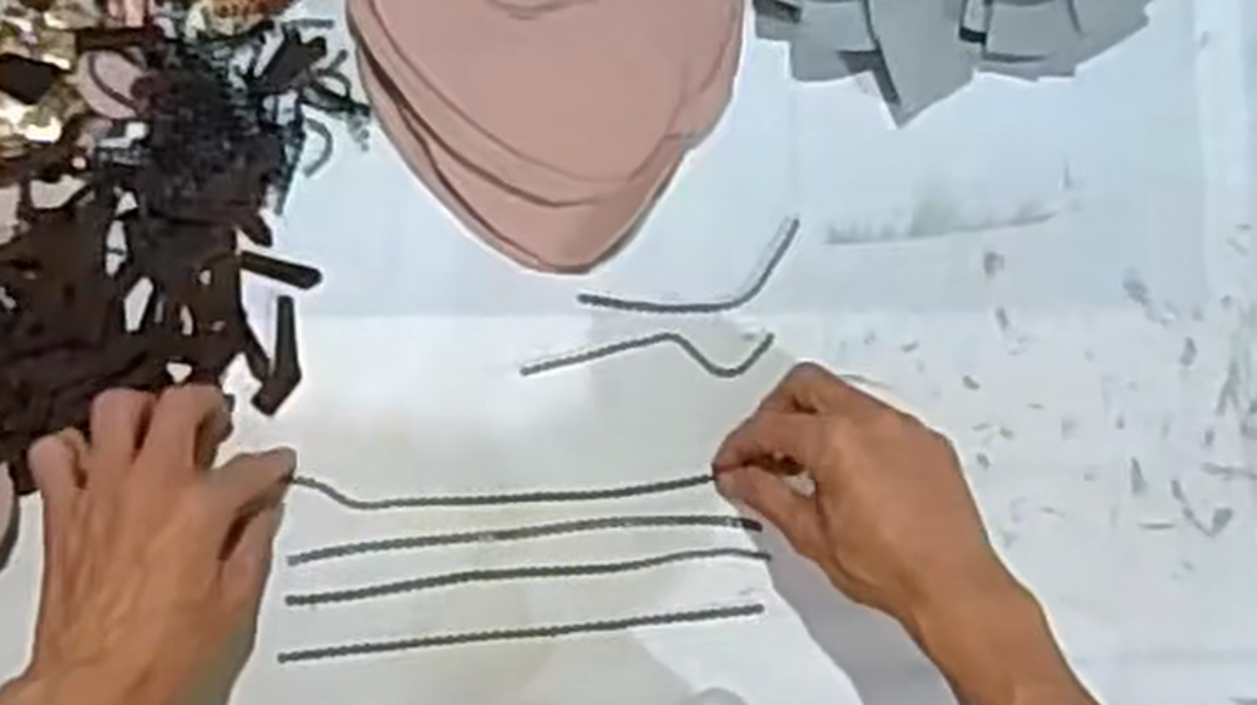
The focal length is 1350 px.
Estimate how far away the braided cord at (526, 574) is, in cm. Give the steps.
Edges: (283, 599), (751, 553)
Physical size ≈ 23.2 cm
Apparent size = √((751 − 283)² + (599 − 553)²) = 470 px
Depth = focal length × physical size / apparent size = 1350 × 23.2 / 470 = 66.6 cm
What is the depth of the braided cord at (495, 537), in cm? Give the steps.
Edges: (285, 555), (756, 522)
Physical size ≈ 23.2 cm
Apparent size = √((756 − 285)² + (555 − 522)²) = 472 px
Depth = focal length × physical size / apparent size = 1350 × 23.2 / 472 = 66.4 cm
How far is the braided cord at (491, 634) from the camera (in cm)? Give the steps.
Edges: (276, 658), (763, 610)
Physical size ≈ 23.8 cm
Apparent size = √((763 − 276)² + (658 − 610)²) = 489 px
Depth = focal length × physical size / apparent size = 1350 × 23.8 / 489 = 65.7 cm
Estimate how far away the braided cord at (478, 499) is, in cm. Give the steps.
Edges: (292, 480), (713, 480)
Physical size ≈ 20.9 cm
Apparent size = 713 − 292 = 421 px
Depth = focal length × physical size / apparent size = 1350 × 20.9 / 421 = 67.0 cm
